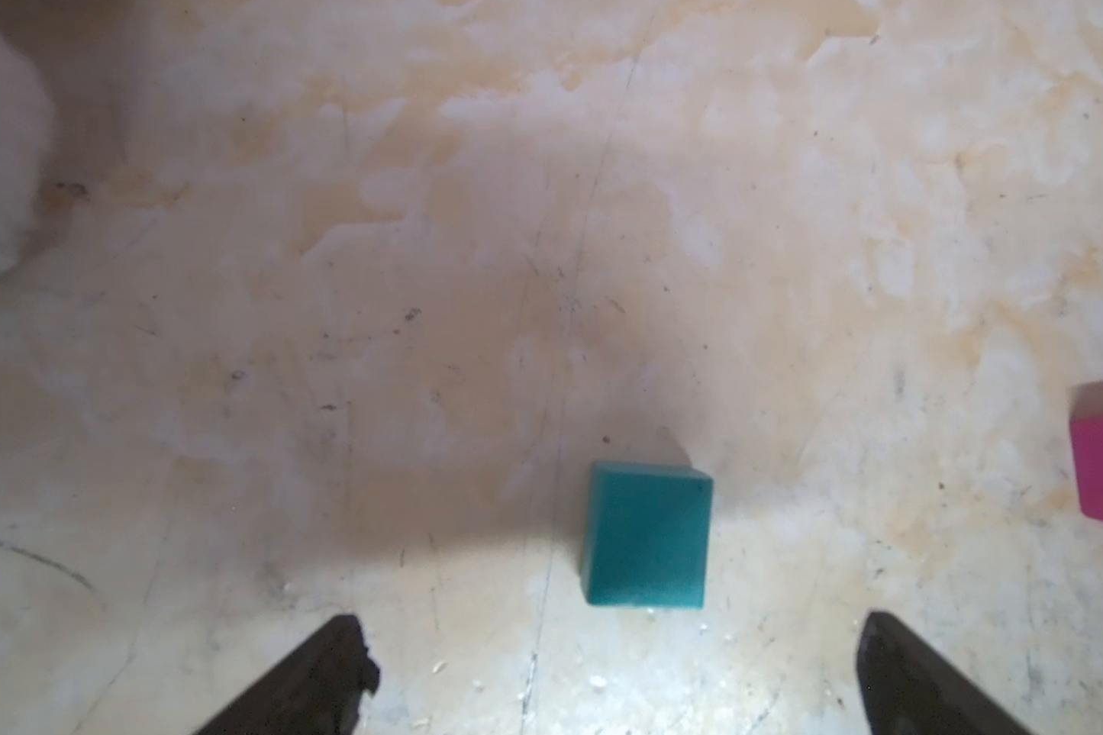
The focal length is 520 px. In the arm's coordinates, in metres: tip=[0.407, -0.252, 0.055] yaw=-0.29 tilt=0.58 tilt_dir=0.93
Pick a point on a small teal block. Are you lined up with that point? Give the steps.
Small teal block: at (643, 563)
Where the gripper would land: (580, 586)
Error right in the image ≈ 0.014 m
Error up in the image ≈ 0.004 m
Image right, in the arm's axes = (cos(yaw), sin(yaw)) = (cos(-0.29), sin(-0.29)) = (0.958, -0.286)
Image up, in the arm's axes = (-sin(yaw), cos(yaw)) = (0.286, 0.958)
Move = error right × image right + error up × image up = 0.014 × (0.958, -0.286) + 0.004 × (0.286, 0.958) = (0.015, 0.000) m
Target = tip + move = (0.407, -0.252) + (0.015, 0.000) = (0.422, -0.252) m
Length of the move = √(0.015² + 0.000²) = 0.015 m
Lined up (within 0.02 m)? 0.015 < 0.02, so yes
